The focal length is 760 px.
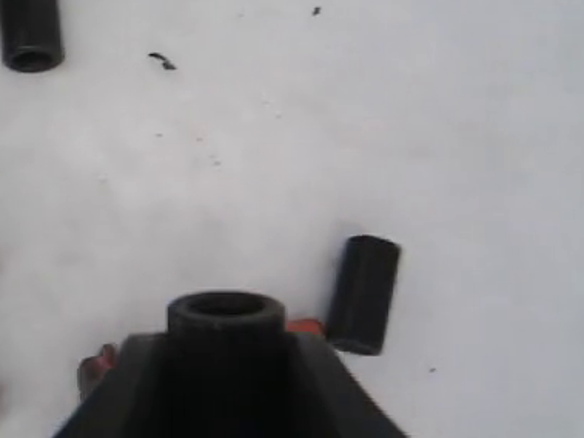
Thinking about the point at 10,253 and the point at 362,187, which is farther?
the point at 362,187

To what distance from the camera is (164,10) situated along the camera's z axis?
0.244 m

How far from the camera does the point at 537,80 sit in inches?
11.74

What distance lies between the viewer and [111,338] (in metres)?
0.216

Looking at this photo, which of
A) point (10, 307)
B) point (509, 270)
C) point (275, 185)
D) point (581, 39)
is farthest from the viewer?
point (581, 39)

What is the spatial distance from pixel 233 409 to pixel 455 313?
0.170 metres

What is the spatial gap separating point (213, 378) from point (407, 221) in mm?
168

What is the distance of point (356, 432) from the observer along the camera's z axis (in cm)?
8.8

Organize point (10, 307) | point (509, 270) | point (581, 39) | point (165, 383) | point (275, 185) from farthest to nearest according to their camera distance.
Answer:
1. point (581, 39)
2. point (509, 270)
3. point (275, 185)
4. point (10, 307)
5. point (165, 383)

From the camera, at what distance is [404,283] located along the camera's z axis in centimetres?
25.8

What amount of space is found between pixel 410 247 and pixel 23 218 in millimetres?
127

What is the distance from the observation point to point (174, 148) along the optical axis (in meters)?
0.236

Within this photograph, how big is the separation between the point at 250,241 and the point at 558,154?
0.128 m

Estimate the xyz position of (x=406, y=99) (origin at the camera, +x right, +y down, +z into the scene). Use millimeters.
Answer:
(40, -42, 274)

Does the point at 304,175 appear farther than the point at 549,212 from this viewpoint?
No

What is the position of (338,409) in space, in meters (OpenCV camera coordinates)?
(0.005, 0.023, 0.093)

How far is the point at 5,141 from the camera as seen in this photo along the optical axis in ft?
0.708

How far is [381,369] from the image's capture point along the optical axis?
248 millimetres

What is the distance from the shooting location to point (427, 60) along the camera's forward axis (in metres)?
0.281

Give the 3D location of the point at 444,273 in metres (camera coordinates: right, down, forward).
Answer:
(0.051, 0.018, 0.264)

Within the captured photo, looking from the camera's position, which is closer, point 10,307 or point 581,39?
point 10,307

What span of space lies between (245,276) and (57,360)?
0.062 m

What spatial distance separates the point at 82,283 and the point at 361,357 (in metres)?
0.091
